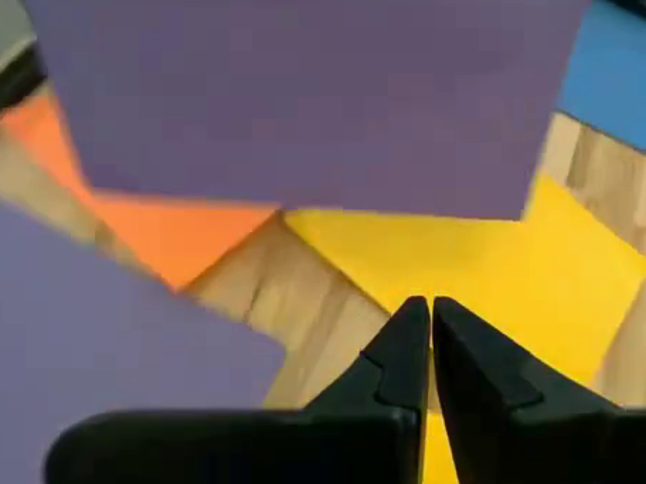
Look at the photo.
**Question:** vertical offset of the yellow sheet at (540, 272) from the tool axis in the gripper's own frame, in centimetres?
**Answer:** 12.6 cm down

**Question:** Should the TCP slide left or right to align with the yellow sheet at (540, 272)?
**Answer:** right

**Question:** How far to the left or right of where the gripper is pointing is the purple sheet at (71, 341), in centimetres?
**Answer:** 24.9 cm to the left

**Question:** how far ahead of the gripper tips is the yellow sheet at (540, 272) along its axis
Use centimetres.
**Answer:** about 31.8 cm

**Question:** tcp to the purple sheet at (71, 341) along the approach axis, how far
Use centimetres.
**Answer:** about 19.5 cm

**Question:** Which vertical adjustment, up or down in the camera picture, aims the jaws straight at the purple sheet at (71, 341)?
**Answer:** down

